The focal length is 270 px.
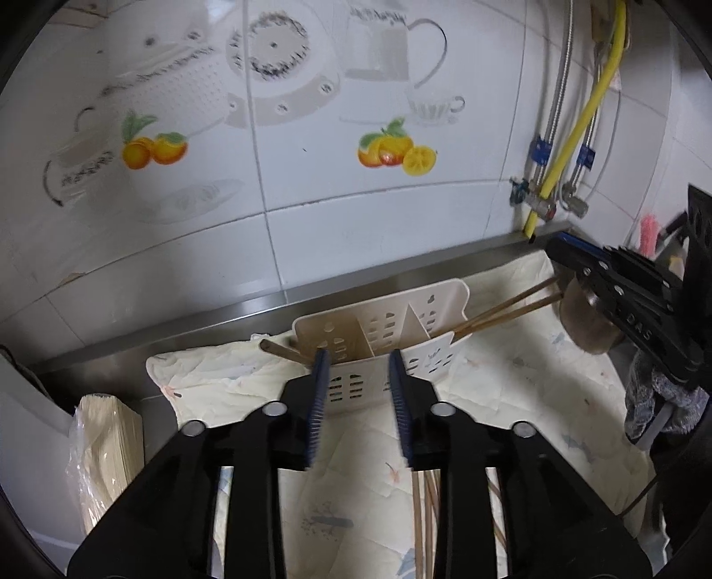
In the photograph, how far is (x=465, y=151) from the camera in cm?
29.4

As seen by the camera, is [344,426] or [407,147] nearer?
[407,147]

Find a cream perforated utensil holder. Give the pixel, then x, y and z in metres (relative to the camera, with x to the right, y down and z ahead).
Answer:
(383, 343), at (0.031, 0.070, 0.339)

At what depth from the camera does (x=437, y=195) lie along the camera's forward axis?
32.8 centimetres

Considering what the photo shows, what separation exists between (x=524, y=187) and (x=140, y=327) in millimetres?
596

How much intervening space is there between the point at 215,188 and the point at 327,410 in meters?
0.275

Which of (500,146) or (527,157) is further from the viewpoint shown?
(527,157)

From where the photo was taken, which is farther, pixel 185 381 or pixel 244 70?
pixel 185 381

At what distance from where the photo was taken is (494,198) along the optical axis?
0.371 meters

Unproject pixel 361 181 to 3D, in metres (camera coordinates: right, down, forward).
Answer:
(0.003, -0.112, 0.277)

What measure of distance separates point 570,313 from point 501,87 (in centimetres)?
40.4

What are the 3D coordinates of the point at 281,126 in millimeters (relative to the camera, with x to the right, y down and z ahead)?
(-68, -142, 205)

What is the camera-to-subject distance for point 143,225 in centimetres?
20.3

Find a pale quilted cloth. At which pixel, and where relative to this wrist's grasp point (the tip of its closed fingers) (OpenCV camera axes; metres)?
(249, 392), offset (-0.147, 0.107, 0.200)

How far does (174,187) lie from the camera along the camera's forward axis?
0.197m

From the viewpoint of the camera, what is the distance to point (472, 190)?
1.130 ft

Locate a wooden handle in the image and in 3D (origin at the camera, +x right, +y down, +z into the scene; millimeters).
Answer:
(278, 348), at (-50, 38, 162)

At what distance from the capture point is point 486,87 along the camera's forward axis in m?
0.236

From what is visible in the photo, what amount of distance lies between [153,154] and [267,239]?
0.152 metres

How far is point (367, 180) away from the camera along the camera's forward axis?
0.913ft
